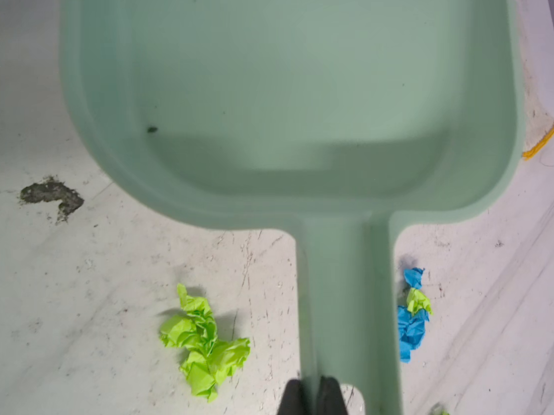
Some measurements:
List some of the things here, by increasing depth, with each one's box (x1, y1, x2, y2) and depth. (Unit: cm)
1. crumpled green paper: [159, 284, 250, 402]; 22.7 cm
2. crumpled blue paper: [397, 306, 429, 362]; 30.0 cm
3. crumpled green paper: [406, 288, 433, 315]; 30.7 cm
4. crumpled blue paper: [403, 268, 424, 289]; 31.0 cm

